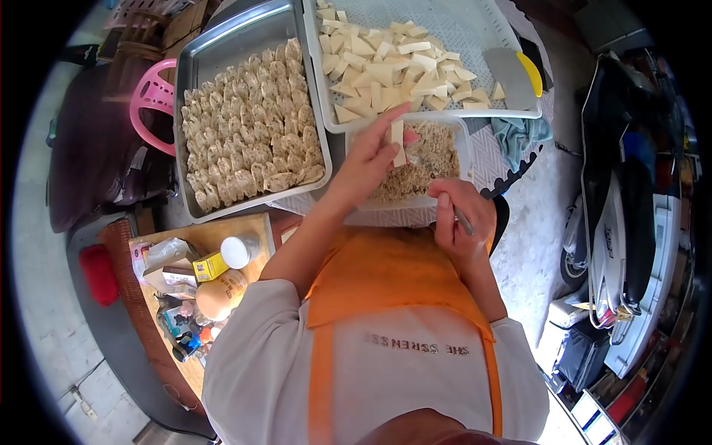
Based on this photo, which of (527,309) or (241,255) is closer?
(241,255)

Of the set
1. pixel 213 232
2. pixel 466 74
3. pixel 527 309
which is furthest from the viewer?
pixel 527 309

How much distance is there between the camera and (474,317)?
21.4 centimetres

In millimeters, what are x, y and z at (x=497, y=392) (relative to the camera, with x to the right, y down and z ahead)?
(137, 158, 155)

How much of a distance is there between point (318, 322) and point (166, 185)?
1.464m

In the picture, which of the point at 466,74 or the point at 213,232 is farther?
the point at 213,232

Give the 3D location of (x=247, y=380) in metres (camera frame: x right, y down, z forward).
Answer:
(-0.091, 0.118, 0.140)

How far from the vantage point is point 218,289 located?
1.587ft

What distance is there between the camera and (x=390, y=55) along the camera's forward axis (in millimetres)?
311

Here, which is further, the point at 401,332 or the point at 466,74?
the point at 466,74

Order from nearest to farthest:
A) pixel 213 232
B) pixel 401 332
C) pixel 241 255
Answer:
1. pixel 401 332
2. pixel 241 255
3. pixel 213 232

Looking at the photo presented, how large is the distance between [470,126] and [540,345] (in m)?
1.690

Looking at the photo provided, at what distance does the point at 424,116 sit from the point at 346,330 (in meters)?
0.330

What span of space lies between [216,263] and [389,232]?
44.2 centimetres

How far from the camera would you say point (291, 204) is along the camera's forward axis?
0.427m

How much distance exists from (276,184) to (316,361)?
29.9cm

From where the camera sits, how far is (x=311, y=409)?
0.130 m

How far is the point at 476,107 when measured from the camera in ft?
1.147

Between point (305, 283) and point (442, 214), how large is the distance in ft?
0.730

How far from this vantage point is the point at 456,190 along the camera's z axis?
217mm

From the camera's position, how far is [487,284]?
31.3 cm

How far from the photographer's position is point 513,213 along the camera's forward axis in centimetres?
106.8

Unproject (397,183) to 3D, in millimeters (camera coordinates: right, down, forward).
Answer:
(65, -89, 386)
